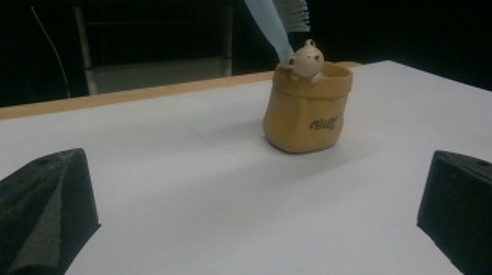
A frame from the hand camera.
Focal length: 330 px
In reality, the small tan pot is eleven centimetres wide.
